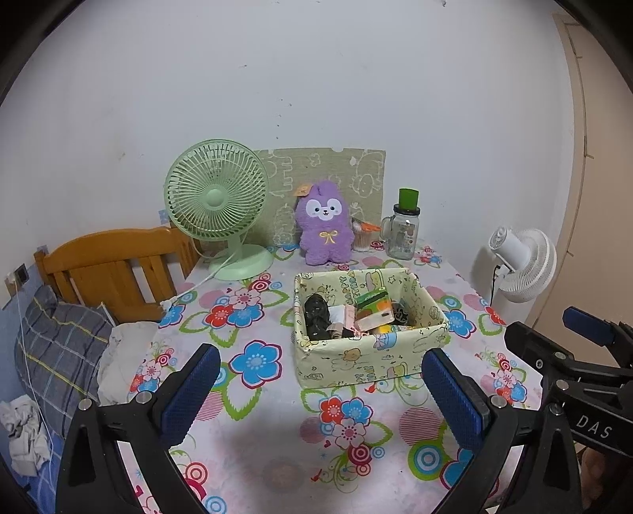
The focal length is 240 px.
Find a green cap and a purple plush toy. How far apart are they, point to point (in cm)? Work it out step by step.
Green cap: at (407, 199), depth ≈ 56.4 cm
Purple plush toy: at (321, 213), depth ≈ 59.3 cm
Gap in the image plane ≈ 21.9 cm
Depth gap = 59.3 - 56.4 = 2.9 cm
Total distance = sqrt(gap in the image plane^2 + depth gap^2) = sqrt(21.9^2 + 2.9^2) = 22.1 cm
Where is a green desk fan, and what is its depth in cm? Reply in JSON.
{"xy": [216, 186], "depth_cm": 40.3}
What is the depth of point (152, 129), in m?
0.48
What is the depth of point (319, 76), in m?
0.48
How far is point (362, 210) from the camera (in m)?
0.70
